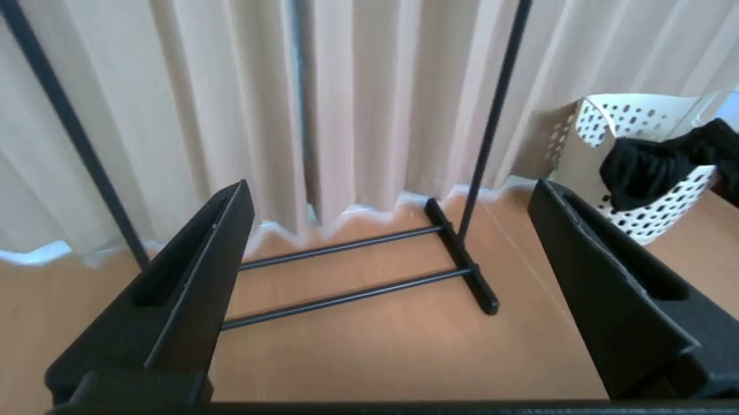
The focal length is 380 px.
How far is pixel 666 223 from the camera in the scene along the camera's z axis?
40.30 inches

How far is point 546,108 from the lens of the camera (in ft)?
3.694

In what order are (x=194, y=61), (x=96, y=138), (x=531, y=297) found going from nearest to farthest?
(x=194, y=61), (x=96, y=138), (x=531, y=297)

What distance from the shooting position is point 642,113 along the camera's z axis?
3.824 ft

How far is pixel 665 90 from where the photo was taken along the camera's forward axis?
3.806 feet

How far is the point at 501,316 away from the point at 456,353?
0.161m

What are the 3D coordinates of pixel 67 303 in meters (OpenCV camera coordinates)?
(-0.750, 0.247, 0.948)

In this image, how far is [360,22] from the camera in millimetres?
824

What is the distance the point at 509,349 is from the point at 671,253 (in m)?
0.646

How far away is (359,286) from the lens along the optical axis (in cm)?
99.6

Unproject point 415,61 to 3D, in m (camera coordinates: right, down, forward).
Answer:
(0.123, -0.358, 0.935)

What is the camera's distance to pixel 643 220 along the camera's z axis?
99.9 cm

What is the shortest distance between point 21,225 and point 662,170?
1.552m

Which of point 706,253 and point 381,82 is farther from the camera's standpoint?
point 706,253

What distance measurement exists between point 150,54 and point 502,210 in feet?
3.447

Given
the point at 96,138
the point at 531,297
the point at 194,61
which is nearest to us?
the point at 194,61

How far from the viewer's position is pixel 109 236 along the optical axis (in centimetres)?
104.3

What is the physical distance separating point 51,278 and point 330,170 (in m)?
0.801

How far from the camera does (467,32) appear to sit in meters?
0.853

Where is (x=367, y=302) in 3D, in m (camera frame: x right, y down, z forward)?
(0.006, 0.243, 0.958)

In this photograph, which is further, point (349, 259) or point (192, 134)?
point (349, 259)

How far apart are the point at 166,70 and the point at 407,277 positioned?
29.26 inches
